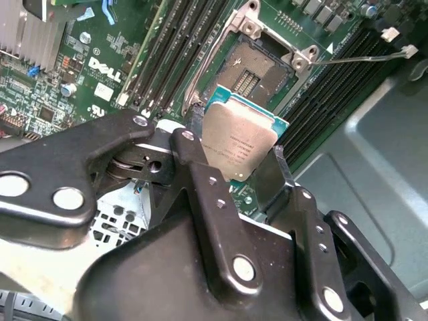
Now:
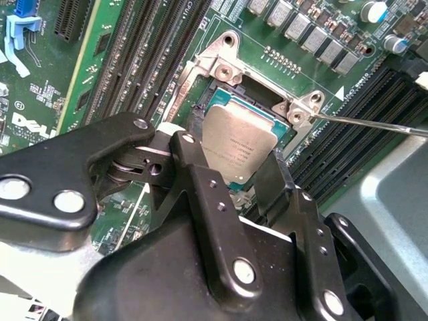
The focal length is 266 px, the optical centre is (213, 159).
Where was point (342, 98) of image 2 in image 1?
[332, 52]
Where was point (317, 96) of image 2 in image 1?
[314, 50]
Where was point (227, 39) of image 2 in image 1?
[251, 5]
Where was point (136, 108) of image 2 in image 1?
[182, 56]
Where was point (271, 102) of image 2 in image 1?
[281, 54]
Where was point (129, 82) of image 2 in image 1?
[179, 35]
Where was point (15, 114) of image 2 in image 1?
[92, 58]
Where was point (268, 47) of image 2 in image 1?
[280, 11]
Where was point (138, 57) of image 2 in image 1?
[188, 16]
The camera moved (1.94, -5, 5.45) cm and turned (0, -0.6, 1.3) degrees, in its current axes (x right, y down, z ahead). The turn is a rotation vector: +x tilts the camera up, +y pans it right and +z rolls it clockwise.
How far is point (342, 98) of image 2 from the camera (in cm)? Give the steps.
Match in image 1: (332, 52)
Lens distortion: small
Corrected for the turn = (332, 52) rotated by (0, 0.6, -1.3) degrees = (333, 49)
Disparity in y = 49 − 98 = -49 px
Pixels from centre = 49 − 159 = -110 px
Depth = (focal length × move down − pixels from centre × move ahead) / disparity = (266 × (-5) − (-110) × 5.45) / (-49) = (-1330 − (-599.5)) / (-49) = -730.5 / (-49) = 14.9 cm
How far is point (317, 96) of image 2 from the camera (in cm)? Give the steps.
Match in image 1: (314, 50)
Lens distortion: small
Corrected for the turn = (314, 50) rotated by (0, 0.6, -1.3) degrees = (315, 47)
Disparity in y = 47 − 96 = -49 px
Pixels from centre = 47 − 159 = -112 px
Depth = (focal length × move down − pixels from centre × move ahead) / disparity = (266 × (-5) − (-112) × 5.45) / (-49) = (-1330 − (-610.4)) / (-49) = -719.6 / (-49) = 14.7 cm
